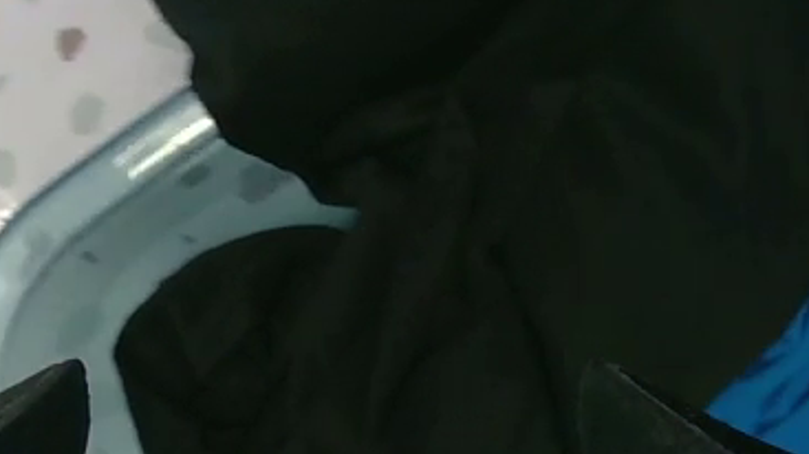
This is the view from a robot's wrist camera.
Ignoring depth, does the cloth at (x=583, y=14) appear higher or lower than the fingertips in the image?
higher
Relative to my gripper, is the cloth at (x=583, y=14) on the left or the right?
right
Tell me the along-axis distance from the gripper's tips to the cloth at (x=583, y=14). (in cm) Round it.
approximately 11 centimeters
